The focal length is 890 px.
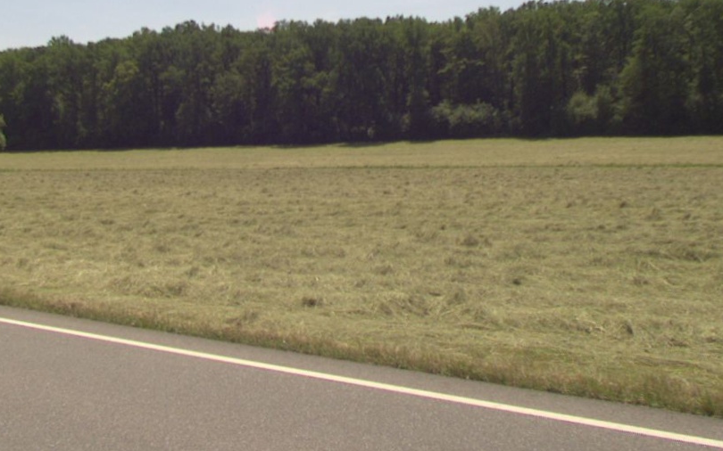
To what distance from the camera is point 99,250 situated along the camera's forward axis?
26330mm

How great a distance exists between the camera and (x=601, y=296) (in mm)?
16596

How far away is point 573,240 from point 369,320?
12737 mm

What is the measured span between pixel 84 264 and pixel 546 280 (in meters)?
11.4

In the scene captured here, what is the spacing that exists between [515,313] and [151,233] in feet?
64.1

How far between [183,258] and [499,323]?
11.3 m

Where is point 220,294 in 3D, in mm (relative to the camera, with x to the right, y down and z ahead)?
(-2723, 1278, 16905)

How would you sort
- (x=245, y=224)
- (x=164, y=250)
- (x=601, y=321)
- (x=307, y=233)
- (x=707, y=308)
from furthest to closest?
(x=245, y=224)
(x=307, y=233)
(x=164, y=250)
(x=707, y=308)
(x=601, y=321)

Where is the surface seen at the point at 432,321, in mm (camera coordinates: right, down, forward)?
(1083, 1457, 14419)

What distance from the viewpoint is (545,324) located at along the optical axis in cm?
1348

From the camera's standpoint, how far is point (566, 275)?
61.8 feet

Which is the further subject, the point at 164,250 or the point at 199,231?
the point at 199,231

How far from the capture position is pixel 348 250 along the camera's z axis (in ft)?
83.6

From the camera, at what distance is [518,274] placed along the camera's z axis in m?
19.0

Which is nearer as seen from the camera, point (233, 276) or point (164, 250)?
point (233, 276)

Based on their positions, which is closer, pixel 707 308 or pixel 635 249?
pixel 707 308

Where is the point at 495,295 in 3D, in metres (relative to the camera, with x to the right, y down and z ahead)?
(2.36, 1.20, 16.47)

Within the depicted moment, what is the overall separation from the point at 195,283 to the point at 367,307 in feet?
17.7

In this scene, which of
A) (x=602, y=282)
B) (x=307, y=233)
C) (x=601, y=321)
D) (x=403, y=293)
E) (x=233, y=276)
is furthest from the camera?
(x=307, y=233)

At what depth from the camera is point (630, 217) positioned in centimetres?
3393

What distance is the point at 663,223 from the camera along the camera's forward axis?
102ft

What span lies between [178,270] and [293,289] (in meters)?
4.14

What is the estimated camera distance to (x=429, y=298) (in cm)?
1532
